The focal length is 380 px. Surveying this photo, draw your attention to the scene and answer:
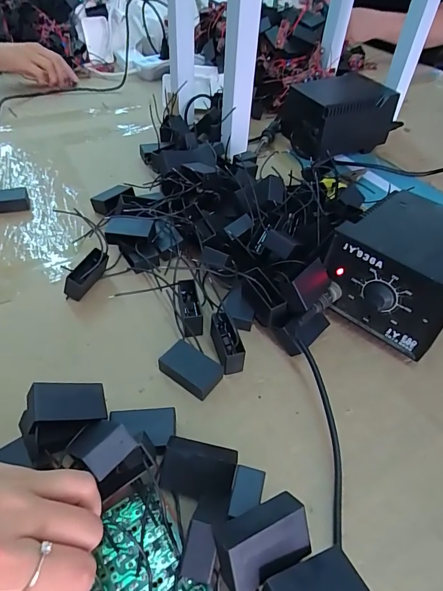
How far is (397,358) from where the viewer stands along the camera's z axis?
1.154 feet

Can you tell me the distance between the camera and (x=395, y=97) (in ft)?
1.973

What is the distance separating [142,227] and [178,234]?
40 millimetres

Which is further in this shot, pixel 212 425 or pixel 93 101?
pixel 93 101

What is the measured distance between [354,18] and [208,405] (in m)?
1.098

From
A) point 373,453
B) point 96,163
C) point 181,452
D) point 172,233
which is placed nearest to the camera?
point 181,452

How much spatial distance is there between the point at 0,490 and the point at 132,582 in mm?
99

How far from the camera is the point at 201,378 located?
1.026 feet

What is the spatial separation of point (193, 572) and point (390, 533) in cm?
13.6

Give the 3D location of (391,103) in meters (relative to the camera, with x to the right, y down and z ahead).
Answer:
(0.272, -0.307, 0.604)

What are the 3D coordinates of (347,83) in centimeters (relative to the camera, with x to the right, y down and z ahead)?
(21.1, -35.5, 63.4)

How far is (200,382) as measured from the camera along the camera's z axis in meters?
0.311

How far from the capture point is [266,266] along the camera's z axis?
36.5 centimetres

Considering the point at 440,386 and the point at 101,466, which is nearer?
the point at 101,466

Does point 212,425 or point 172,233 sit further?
point 172,233

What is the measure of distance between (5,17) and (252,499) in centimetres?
104.1

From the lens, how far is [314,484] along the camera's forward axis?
27.0 centimetres

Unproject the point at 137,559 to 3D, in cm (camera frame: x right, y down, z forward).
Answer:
(-5.0, 15.7, 22.5)

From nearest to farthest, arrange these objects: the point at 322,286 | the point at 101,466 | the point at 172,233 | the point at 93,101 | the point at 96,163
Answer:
the point at 101,466 → the point at 322,286 → the point at 172,233 → the point at 96,163 → the point at 93,101

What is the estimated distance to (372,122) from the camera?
602mm

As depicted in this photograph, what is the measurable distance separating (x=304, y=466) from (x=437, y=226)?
9.90 inches

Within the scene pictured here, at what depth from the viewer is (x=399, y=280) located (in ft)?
1.026

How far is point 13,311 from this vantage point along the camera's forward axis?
0.365 meters
